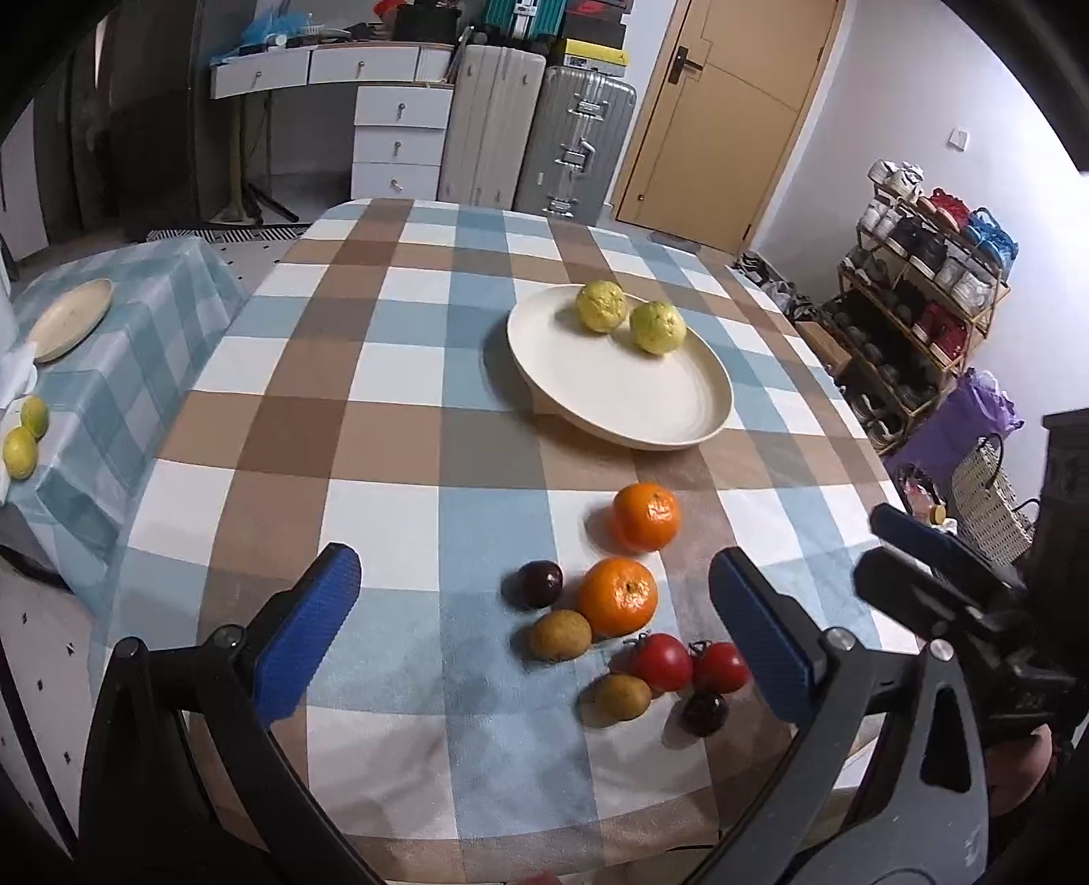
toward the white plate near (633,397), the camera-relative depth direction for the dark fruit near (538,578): farther
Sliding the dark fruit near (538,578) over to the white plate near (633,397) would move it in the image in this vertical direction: up.
